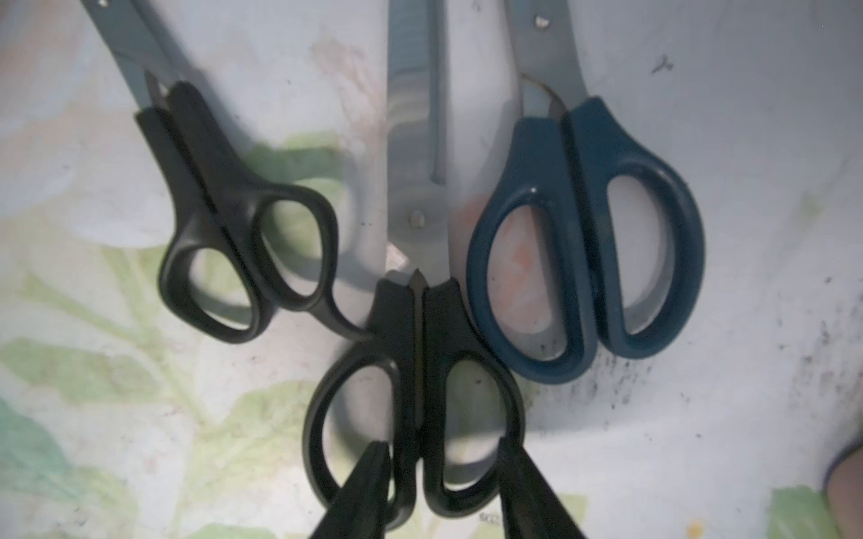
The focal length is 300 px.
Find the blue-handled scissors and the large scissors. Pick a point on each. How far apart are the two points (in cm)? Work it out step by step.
Blue-handled scissors: pixel (573, 150), depth ≈ 8.0 cm
Large scissors: pixel (223, 197), depth ≈ 8.0 cm
Offset in the image plane ≈ 9.4 cm
Depth offset = 8.0 - 8.0 = 0.0 cm
Distance = sqrt(offset in the image plane^2 + depth offset^2) = sqrt(9.4^2 + 0.0^2) = 9.4 cm
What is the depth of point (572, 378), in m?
0.090
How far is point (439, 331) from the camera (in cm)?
8.8
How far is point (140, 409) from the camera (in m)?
0.096
